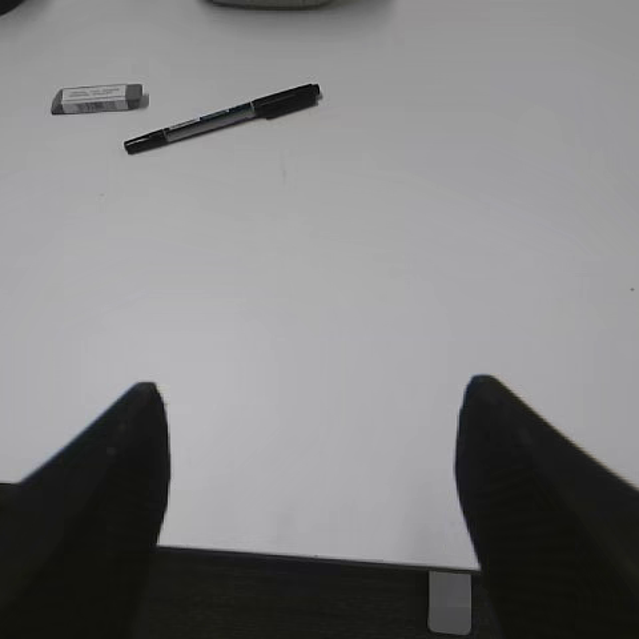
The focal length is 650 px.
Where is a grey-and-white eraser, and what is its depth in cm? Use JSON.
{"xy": [111, 96], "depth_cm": 44.9}
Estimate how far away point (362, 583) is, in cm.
99.9
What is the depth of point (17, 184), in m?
0.425
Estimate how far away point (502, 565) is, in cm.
9.9
